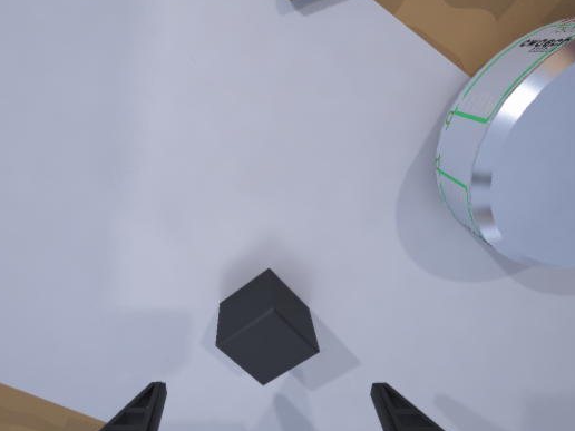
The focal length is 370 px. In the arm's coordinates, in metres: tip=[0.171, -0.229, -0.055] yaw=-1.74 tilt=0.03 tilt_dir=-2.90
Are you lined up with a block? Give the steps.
Block: pixel (265, 329)
Where the gripper would land: (264, 342)
Error right in the picture ≈ 0.000 m
Error up in the picture ≈ 0.007 m
Picture right, in the arm's axes = (cos(yaw), sin(yaw)) = (cos(-1.74), sin(-1.74)) = (-0.168, -0.986)
Picture up, in the arm's axes = (-sin(yaw), cos(yaw)) = (0.986, -0.168)
Move = error right × picture right + error up × picture up = 0.000 × (-0.168, -0.986) + 0.007 × (0.986, -0.168) = (0.007, -0.001) m
New position = tip + move = (0.171, -0.229) + (0.007, -0.001) = (0.178, -0.230) m
Distance to move = √(0.007² + (-0.001)²) = 0.007 m
Lined up (within 0.02 m)? 0.007 < 0.02, so yes
